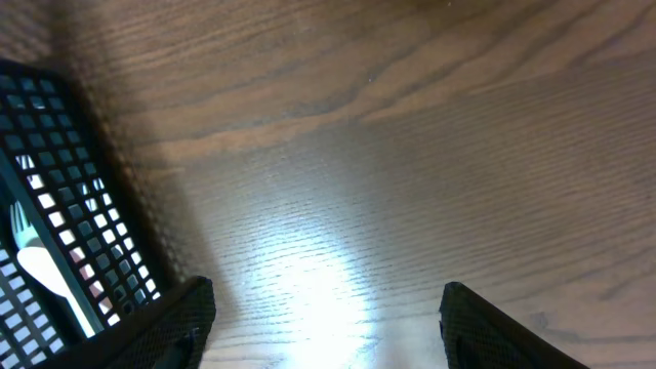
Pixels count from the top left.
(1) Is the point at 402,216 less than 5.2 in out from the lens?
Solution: No
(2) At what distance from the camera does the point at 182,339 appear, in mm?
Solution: Maybe 79 mm.
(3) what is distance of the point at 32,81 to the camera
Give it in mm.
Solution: Its depth is about 218 mm.
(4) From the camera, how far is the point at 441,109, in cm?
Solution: Estimated at 23.3 cm.
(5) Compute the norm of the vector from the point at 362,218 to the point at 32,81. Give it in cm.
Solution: I get 24.5 cm.
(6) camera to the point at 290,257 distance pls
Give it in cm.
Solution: It's about 26.8 cm away.
